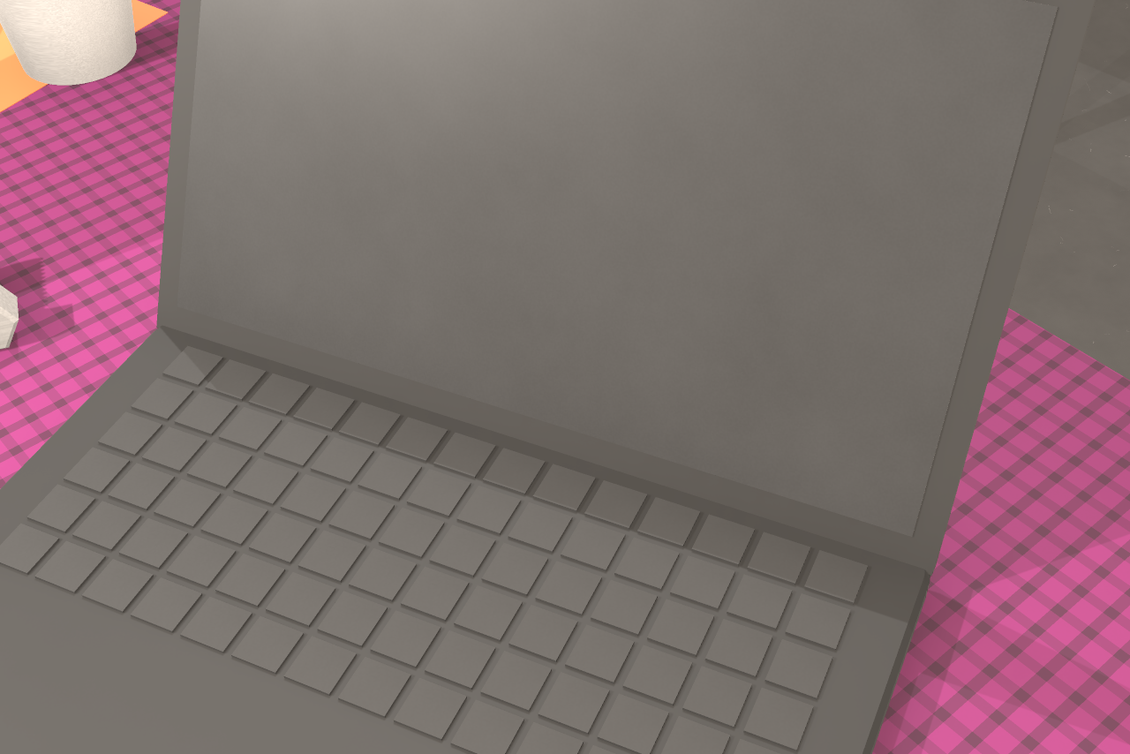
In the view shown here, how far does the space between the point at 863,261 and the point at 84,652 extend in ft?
0.880

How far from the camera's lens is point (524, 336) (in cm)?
49.2

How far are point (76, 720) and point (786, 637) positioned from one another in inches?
8.43

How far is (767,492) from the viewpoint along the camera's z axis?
1.548 feet

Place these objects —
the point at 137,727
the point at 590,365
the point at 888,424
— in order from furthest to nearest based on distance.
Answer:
the point at 590,365 → the point at 888,424 → the point at 137,727

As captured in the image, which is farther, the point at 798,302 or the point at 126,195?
the point at 126,195

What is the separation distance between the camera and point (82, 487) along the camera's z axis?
0.492m

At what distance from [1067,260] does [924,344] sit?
1.224 meters

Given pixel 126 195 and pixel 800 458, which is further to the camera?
pixel 126 195

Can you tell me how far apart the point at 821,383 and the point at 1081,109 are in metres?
1.481

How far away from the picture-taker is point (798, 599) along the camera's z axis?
45.0 cm

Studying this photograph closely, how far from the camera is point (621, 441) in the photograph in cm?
48.7

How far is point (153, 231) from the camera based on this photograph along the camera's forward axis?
613 millimetres

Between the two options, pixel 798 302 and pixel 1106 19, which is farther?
pixel 1106 19

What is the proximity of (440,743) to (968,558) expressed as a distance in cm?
18.6

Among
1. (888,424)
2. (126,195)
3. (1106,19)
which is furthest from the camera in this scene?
(1106,19)

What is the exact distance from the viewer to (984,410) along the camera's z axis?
0.525 meters

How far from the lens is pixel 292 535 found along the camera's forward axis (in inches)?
18.61

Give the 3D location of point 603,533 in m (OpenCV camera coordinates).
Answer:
(0.013, 0.051, 0.470)

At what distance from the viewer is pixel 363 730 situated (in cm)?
42.0

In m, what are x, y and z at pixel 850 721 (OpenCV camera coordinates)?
(0.083, 0.100, 0.418)

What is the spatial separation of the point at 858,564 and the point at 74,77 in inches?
17.92

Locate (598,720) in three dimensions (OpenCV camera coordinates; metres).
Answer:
(0.010, 0.101, 0.420)
